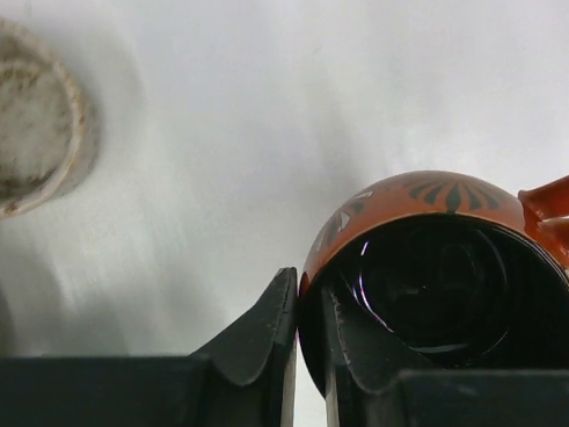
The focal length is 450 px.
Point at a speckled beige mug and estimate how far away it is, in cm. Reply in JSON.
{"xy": [14, 135], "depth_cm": 19.3}
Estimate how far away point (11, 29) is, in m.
0.159
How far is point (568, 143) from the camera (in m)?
0.240
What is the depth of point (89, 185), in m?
0.204
